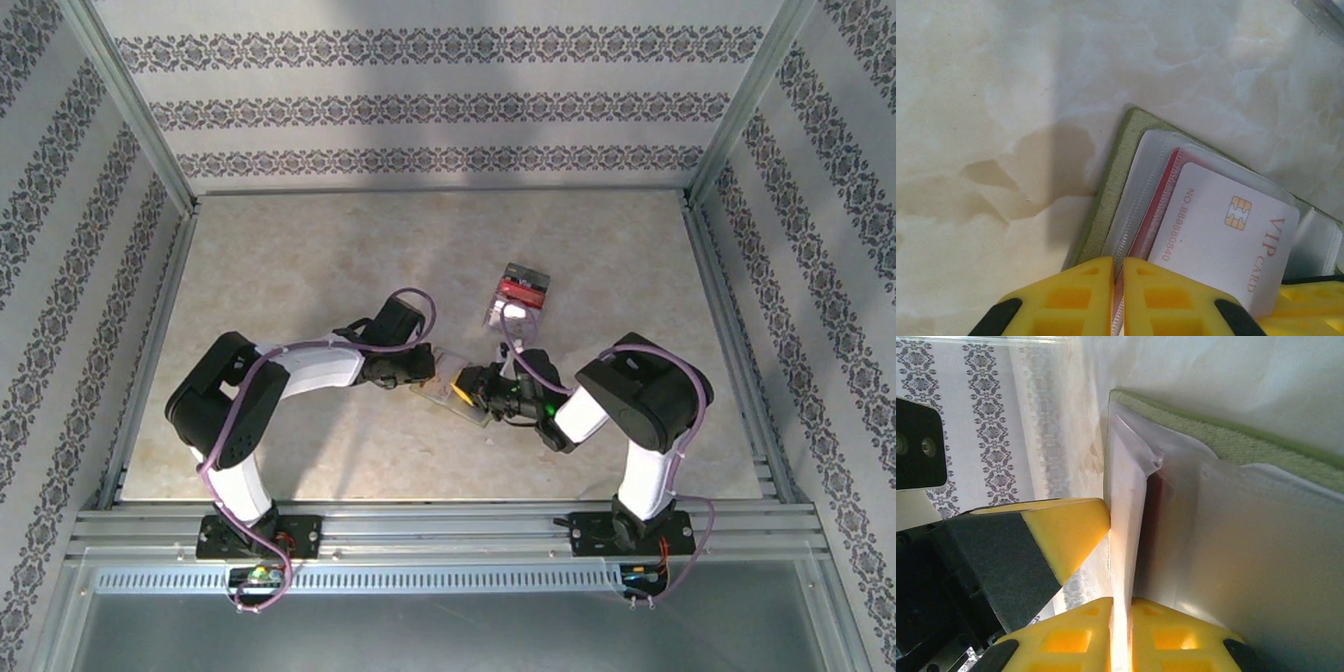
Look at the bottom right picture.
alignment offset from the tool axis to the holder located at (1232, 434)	right: 26 mm and up: 59 mm
